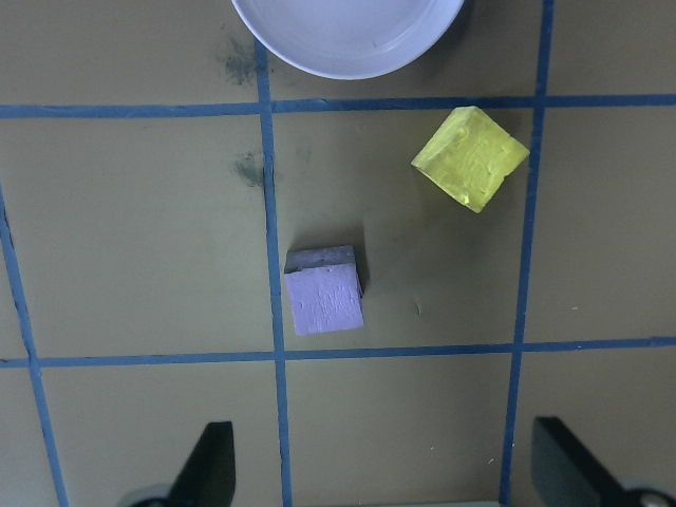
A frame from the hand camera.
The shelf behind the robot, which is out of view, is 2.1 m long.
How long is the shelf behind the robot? The shelf behind the robot is 2.1 m long.
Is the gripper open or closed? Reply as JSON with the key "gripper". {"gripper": "open"}
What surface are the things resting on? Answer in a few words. A grey-brown surface with blue grid lines
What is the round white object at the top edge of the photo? It is a white dish, like a bowl or plate, that is partly out of view.
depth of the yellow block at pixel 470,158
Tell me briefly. Along the camera's viewing axis, the yellow block at pixel 470,158 is 381 millimetres out.
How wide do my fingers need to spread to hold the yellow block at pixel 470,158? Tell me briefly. The estimated width of the yellow block at pixel 470,158 is 74 millimetres.
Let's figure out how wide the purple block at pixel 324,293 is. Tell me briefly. The real width of the purple block at pixel 324,293 is roughly 61 millimetres.
